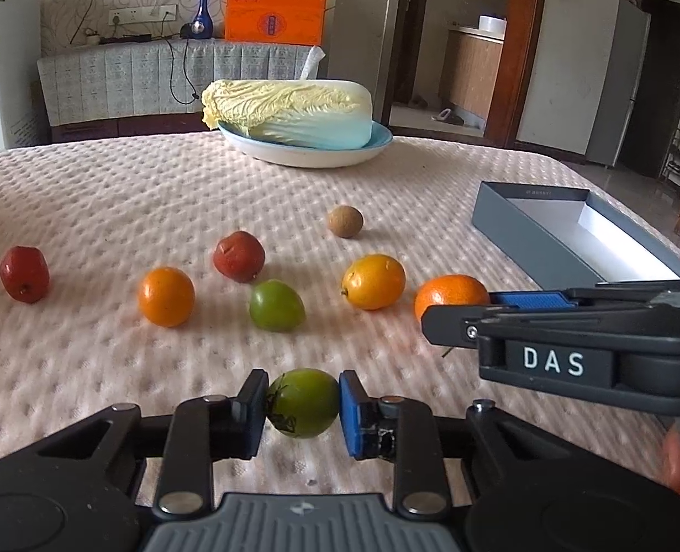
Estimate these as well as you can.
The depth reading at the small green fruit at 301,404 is 130 mm.
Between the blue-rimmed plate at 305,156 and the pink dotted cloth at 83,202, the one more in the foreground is the pink dotted cloth.
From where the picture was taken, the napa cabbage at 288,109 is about 417 mm away.
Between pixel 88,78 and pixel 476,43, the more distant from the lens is pixel 476,43.
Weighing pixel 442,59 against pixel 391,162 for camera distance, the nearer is pixel 391,162.
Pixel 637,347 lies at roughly 81 mm from the camera.
